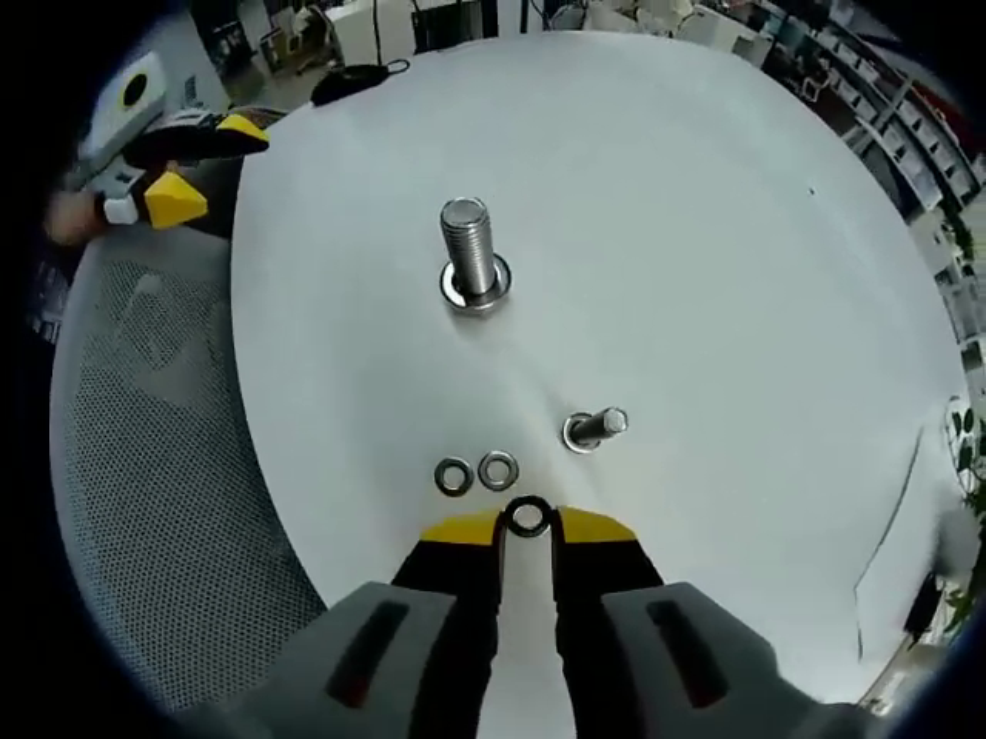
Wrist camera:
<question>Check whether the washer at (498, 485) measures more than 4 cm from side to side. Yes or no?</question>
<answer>No</answer>
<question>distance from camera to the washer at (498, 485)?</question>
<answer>Around 15 cm</answer>
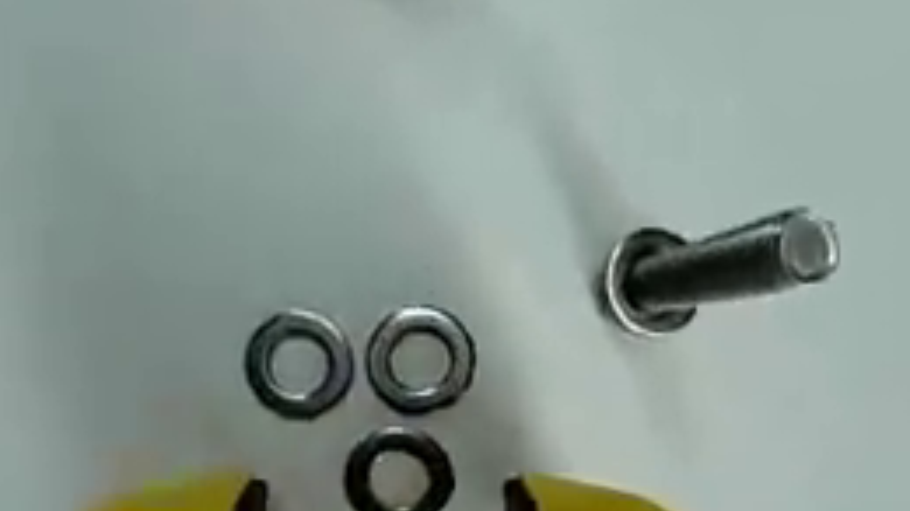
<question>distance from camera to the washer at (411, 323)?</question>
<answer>Around 13 cm</answer>
